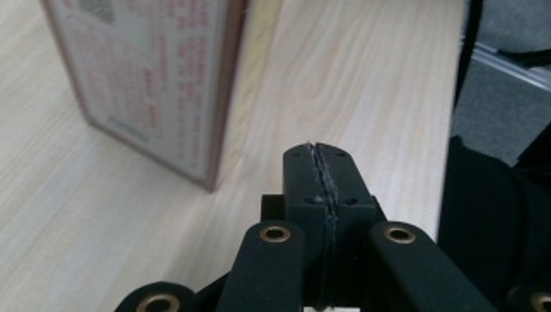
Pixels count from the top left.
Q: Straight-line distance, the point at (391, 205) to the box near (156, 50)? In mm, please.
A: About 110 millimeters, straight-line.
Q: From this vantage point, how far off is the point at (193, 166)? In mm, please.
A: 133 millimeters from the camera.
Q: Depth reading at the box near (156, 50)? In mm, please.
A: The camera is 96 millimeters from the box near (156, 50).
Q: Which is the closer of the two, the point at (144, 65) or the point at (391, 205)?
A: Going with the point at (144, 65).
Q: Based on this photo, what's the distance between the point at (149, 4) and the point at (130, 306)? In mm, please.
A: Looks like 65 millimeters.
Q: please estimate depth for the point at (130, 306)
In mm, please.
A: 57 millimeters or so.
